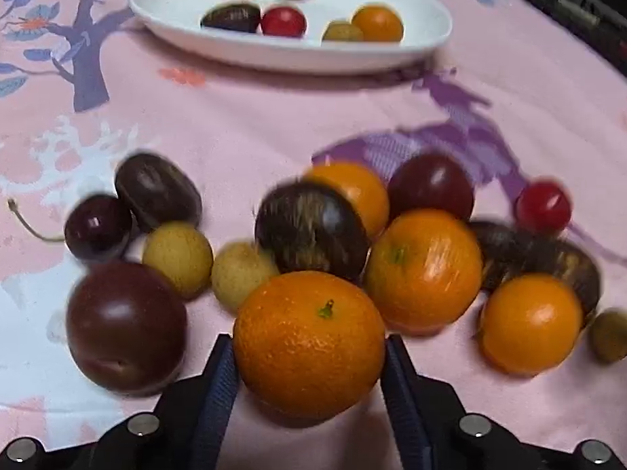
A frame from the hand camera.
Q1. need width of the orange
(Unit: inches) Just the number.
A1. 1.6

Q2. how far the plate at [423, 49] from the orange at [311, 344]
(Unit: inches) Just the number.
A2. 8.4

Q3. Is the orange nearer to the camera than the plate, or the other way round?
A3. orange

